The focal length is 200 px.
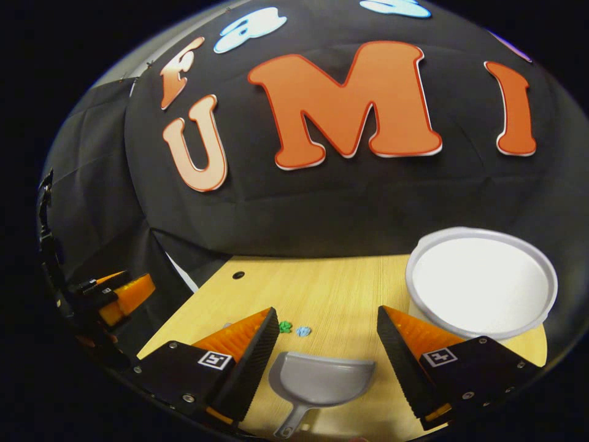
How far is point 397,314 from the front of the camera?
110 millimetres

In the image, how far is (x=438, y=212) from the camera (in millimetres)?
345

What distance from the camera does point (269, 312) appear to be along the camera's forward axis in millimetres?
134

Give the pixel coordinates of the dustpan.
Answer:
[319, 380]

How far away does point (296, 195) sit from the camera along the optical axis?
43.9 cm

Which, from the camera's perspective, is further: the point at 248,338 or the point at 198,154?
the point at 198,154

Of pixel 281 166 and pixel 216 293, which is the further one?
pixel 216 293

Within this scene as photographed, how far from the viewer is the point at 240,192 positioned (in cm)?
48.3

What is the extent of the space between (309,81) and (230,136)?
220 millimetres

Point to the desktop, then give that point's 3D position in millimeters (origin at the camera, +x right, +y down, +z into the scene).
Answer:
(331, 288), at (100, 215, 512)

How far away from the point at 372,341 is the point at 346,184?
14.90 inches

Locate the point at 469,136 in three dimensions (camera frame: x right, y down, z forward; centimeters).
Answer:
(31.5, -18.7, 22.2)

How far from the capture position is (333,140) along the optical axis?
325mm

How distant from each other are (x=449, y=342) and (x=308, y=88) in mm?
415

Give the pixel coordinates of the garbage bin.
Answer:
(481, 282)

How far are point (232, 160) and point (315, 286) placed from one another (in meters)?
0.443

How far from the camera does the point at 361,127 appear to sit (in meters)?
0.291

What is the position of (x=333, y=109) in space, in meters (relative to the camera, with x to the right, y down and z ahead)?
(0.061, -0.223, 0.289)

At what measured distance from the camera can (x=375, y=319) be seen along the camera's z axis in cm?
36.7

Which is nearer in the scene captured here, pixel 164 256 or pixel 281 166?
pixel 281 166
